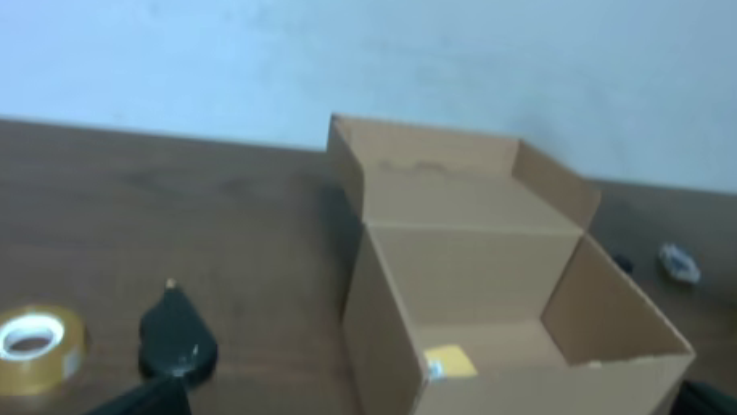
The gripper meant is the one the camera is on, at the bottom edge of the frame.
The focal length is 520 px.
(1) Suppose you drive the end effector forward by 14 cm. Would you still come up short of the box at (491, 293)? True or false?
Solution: true
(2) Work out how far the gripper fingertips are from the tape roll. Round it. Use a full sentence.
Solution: The tape roll sits 33 cm from the gripper's fingertips.
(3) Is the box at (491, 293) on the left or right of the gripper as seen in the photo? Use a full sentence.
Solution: The box at (491, 293) is positioned to the gripper's right.
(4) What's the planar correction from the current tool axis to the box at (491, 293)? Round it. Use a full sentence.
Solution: In the end effector's frame, pointing the fingers straight at the box at (491, 293) calls for a shift of 5 cm right and 17 cm down.
